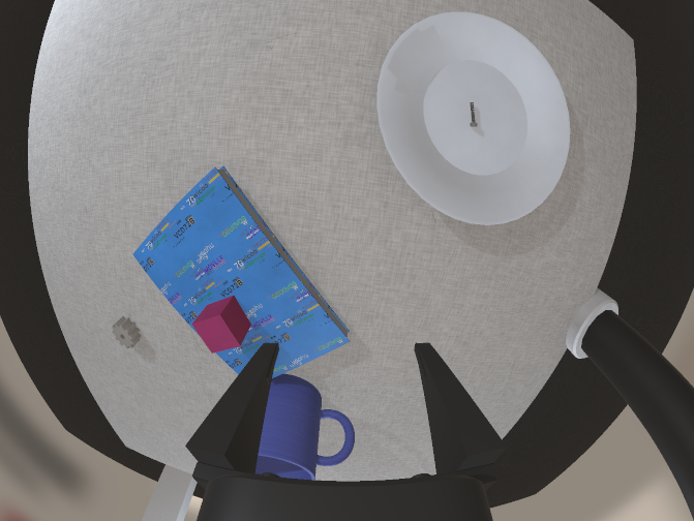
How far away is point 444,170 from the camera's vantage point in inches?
7.48

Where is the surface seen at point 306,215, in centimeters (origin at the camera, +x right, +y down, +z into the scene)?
(-3.1, -3.5, 21.1)

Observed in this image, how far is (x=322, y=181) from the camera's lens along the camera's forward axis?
0.659ft

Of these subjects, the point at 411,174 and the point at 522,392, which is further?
the point at 522,392

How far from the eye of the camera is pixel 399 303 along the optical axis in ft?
0.787

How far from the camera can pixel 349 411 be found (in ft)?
0.971

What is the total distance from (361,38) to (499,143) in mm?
134

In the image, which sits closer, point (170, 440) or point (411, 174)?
point (411, 174)

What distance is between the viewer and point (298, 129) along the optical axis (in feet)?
0.611

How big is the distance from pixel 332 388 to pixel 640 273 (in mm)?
2555

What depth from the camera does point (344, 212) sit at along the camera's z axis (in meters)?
0.210

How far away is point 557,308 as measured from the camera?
248mm

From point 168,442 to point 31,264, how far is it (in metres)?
2.540

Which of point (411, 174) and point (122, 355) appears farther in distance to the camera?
point (122, 355)

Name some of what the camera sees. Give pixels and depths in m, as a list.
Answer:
- block (222, 325): 0.193 m
- plate (506, 117): 0.176 m
- book (242, 266): 0.209 m
- mug (297, 430): 0.213 m
- bolt (473, 116): 0.174 m
- gear (126, 332): 0.237 m

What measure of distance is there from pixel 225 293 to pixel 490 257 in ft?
0.765

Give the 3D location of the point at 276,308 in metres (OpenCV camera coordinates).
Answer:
(-0.059, 0.040, 0.223)

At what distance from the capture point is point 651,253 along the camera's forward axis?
1232 millimetres
